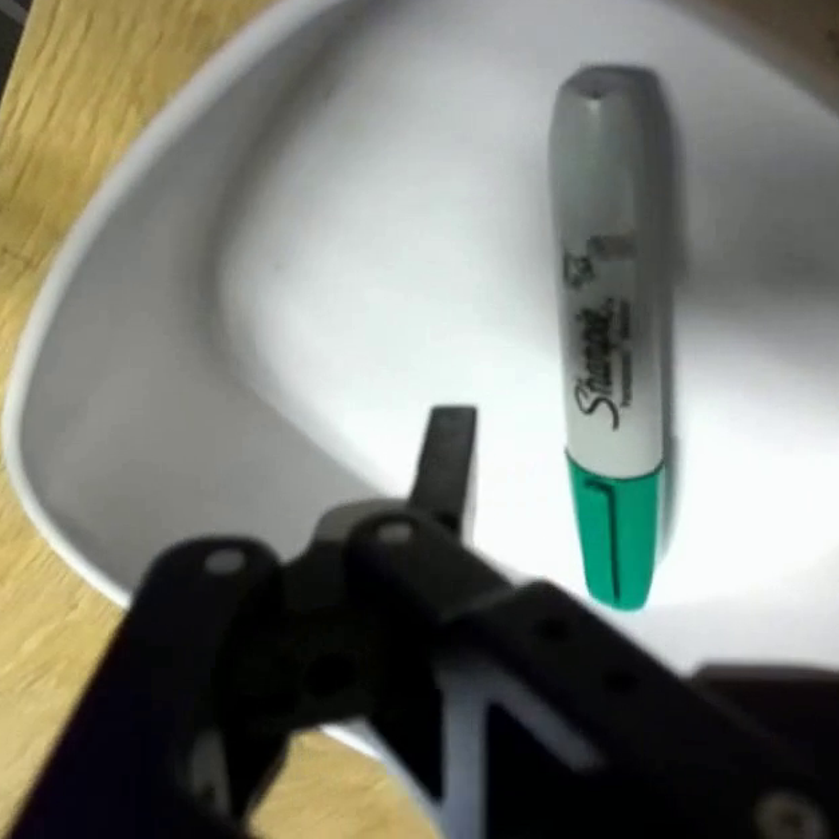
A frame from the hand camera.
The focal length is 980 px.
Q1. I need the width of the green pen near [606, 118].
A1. 19 millimetres

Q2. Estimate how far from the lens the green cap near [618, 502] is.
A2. 220 millimetres

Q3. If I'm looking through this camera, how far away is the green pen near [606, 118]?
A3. 170 millimetres

